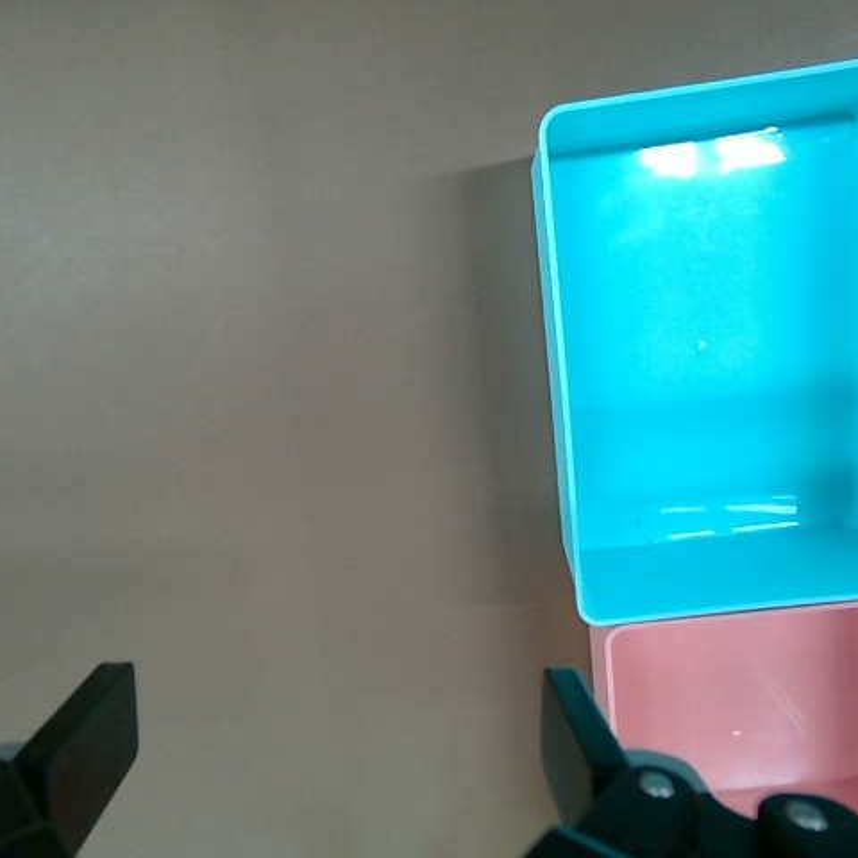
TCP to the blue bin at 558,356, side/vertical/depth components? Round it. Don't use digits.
right: twelve centimetres, then up: eight centimetres, then forward: twenty-six centimetres

